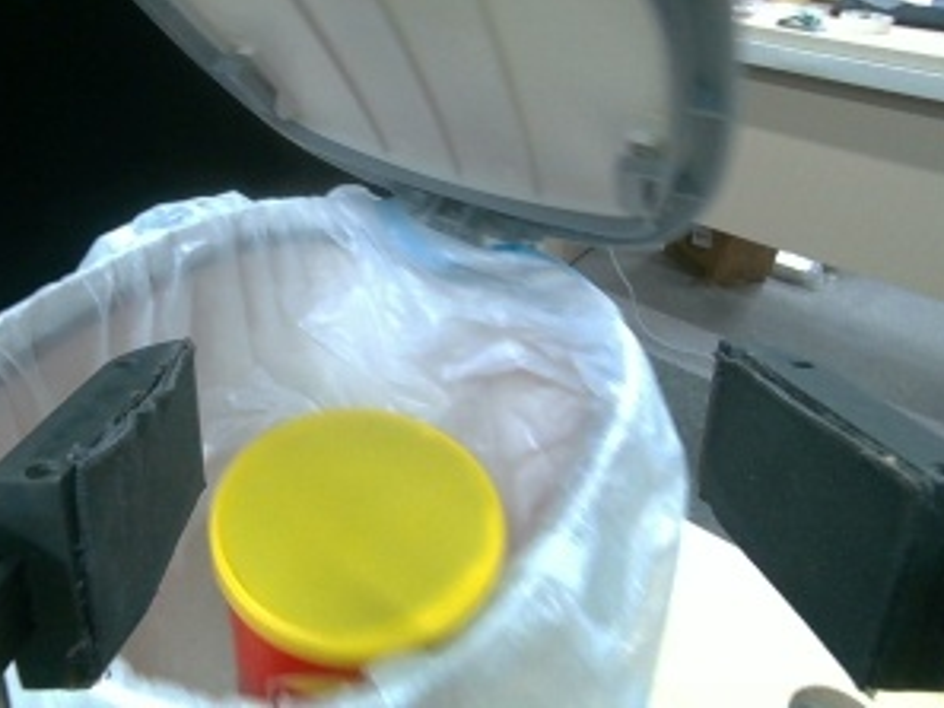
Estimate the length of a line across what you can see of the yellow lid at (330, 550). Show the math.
Actual size: about 6.9 cm
Opposite edges: (218, 576), (504, 512)
Size in the image = sqrt((504 - 218)^2 + (576 - 512)^2) = 293 px
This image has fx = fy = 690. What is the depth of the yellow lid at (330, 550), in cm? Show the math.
Distance = focal length * actual size / size in the image = 690 * 6.9 / 293 = 16.2 cm
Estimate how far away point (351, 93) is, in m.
0.244
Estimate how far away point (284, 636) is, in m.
0.143
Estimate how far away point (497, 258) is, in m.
0.257
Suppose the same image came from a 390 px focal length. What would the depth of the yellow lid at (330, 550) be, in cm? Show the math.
Distance = focal length * actual size / size in the image = 390 * 6.9 / 293 = 9.2 cm
